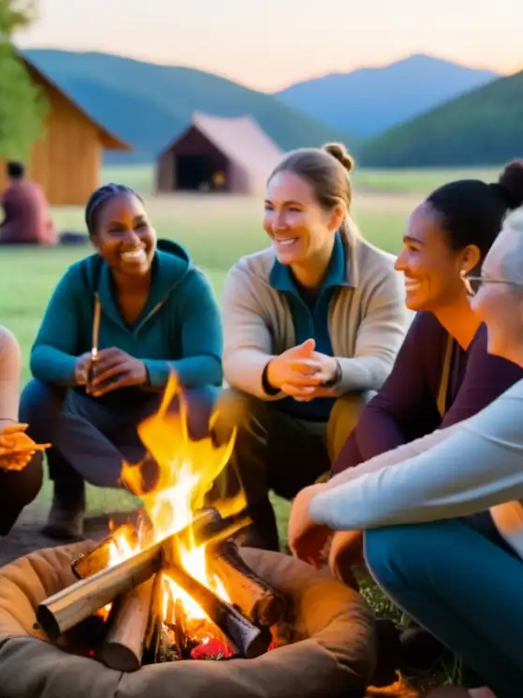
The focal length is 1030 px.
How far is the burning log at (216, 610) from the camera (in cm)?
295.3
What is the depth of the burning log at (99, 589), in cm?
293.9
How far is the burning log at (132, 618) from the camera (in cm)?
289.1
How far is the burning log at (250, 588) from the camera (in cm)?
308.7
